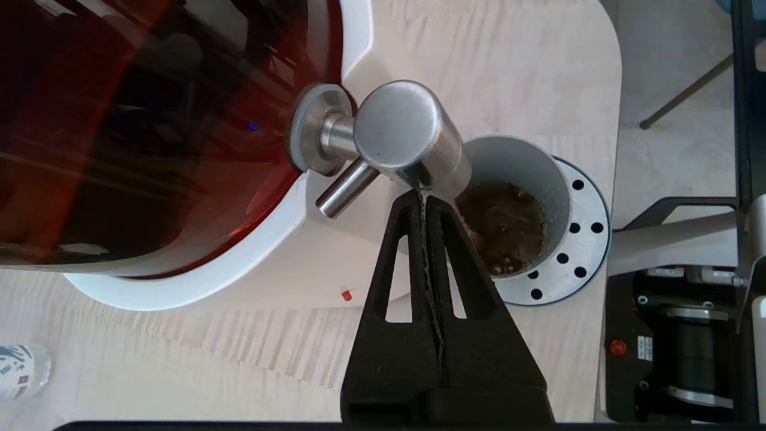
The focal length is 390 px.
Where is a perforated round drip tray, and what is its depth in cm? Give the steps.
Position in the image: (549, 282)
Edge pixels: (530, 305), (594, 183)
Size in pixels = √((594 - 530)² + (305 - 183)²) = 138 px
True size ≈ 10.3 cm
Distance from the camera = focal length · true size / size in pixels = 390 · 10.3 / 138 = 29.1 cm
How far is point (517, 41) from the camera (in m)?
0.39
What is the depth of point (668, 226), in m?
0.73
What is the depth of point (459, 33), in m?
0.41
